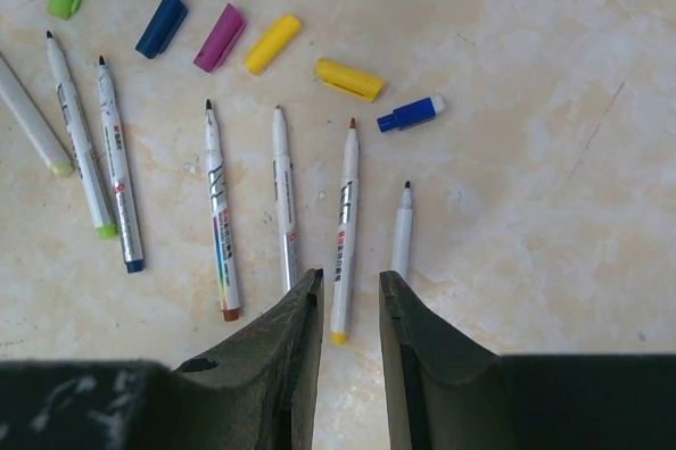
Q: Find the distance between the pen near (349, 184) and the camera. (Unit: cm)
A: 26.4
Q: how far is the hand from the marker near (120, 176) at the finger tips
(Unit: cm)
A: 19.4
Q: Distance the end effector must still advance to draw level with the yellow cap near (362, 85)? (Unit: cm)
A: 14.7
